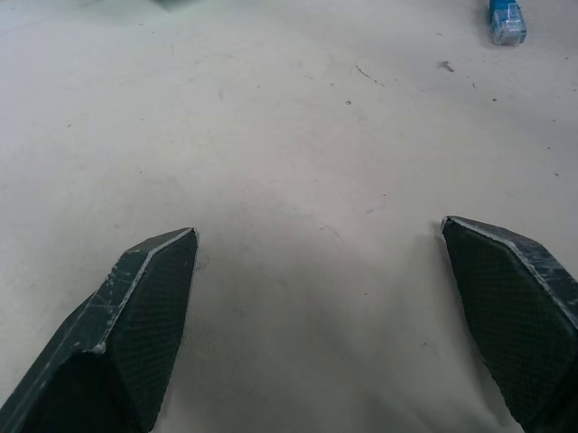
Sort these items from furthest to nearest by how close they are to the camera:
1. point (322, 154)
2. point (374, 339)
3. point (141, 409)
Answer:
point (322, 154), point (374, 339), point (141, 409)

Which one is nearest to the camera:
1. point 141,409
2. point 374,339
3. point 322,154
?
point 141,409

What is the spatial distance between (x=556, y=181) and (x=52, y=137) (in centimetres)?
17.8

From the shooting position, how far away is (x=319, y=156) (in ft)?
0.409

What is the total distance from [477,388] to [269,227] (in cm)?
6.7

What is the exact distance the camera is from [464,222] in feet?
0.285

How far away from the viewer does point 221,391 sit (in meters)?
0.083

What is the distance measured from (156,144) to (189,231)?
0.049 meters

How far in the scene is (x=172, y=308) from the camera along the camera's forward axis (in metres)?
0.080

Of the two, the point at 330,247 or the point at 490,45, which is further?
the point at 490,45

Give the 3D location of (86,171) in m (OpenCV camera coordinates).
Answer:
(-0.070, -0.016, 0.123)

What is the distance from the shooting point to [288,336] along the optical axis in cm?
9.0

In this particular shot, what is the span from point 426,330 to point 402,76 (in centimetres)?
10.5

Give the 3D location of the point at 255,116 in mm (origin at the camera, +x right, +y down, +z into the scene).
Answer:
(-13, -39, 137)

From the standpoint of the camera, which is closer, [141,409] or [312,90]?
[141,409]

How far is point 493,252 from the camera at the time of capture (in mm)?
76

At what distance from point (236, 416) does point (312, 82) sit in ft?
0.401

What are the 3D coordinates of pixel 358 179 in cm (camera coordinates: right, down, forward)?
(2.3, -1.2, 11.8)

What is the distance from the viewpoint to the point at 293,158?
0.124 metres

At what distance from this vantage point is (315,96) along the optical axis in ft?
0.466

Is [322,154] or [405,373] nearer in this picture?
[405,373]

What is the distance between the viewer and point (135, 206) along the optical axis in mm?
115

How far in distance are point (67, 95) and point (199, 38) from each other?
63 mm
